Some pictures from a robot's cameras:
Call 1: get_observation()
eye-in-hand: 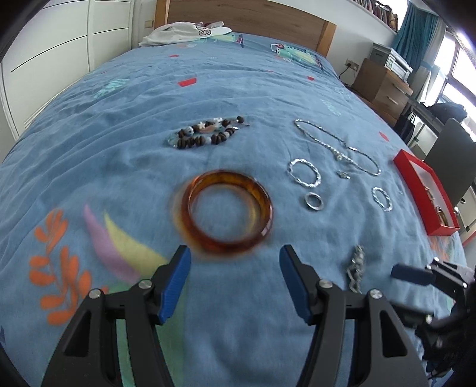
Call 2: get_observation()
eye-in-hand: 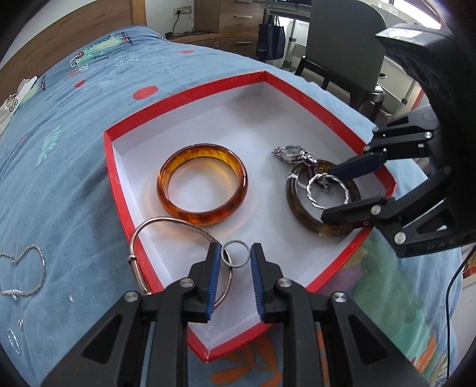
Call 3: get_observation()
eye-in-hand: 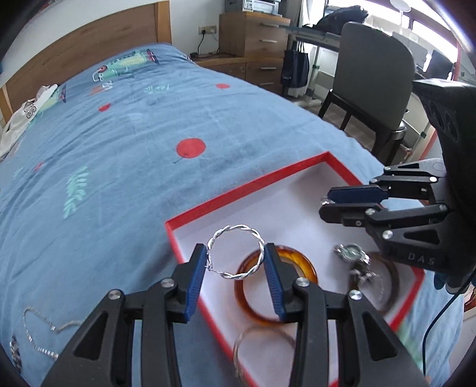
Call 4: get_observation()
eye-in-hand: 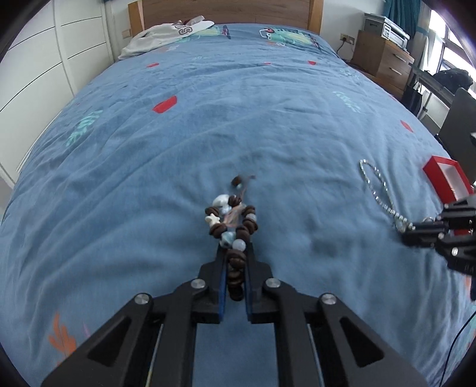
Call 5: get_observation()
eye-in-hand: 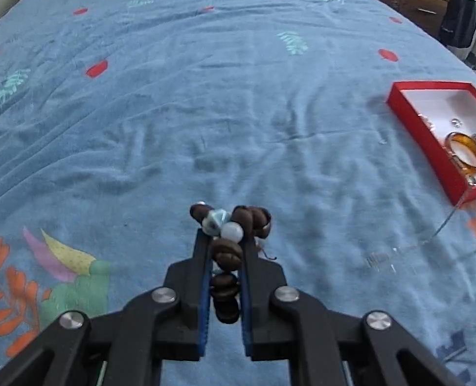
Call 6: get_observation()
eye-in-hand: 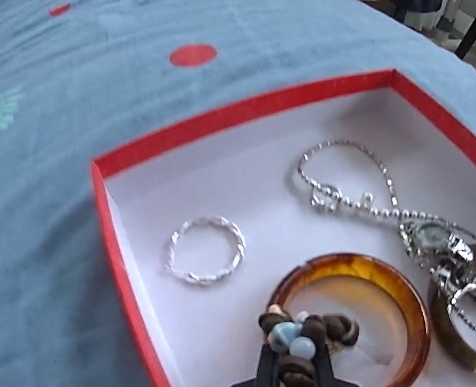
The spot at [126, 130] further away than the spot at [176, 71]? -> no
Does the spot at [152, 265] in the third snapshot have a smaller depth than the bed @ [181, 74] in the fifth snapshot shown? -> yes
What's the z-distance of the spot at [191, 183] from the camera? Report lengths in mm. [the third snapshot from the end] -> 156 mm
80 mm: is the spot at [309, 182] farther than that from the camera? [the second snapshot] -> yes
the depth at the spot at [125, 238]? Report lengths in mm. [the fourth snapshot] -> 127 mm
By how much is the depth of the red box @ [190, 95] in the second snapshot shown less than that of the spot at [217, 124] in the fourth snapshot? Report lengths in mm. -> 30 mm
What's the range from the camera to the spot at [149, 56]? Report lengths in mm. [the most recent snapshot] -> 320 mm
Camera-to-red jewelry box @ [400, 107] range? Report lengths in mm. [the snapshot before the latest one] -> 376 mm
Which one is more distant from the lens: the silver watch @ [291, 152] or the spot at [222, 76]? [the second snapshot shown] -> the spot at [222, 76]
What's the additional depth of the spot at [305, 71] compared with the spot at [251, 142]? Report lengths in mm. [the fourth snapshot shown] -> 192 mm
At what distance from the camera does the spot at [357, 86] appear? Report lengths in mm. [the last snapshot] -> 218 mm
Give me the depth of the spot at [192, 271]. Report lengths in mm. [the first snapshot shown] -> 119 mm
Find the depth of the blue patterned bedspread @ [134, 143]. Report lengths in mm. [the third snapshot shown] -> 269 mm
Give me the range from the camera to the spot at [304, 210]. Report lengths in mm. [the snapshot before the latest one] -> 290 mm
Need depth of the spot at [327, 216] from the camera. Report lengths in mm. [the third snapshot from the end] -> 142 mm
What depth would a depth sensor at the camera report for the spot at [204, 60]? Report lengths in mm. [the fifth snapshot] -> 433 mm
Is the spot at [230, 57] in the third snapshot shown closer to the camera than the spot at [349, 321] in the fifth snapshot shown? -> no
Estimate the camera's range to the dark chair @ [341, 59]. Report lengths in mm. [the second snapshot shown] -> 536 mm
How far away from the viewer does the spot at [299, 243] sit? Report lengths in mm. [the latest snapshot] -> 175 mm
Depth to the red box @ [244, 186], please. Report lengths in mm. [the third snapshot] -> 171 mm
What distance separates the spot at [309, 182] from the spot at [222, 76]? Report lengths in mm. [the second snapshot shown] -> 239 mm
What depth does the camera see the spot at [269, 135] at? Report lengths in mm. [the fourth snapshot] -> 191 mm
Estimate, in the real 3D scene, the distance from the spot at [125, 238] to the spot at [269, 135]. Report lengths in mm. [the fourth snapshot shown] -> 175 mm
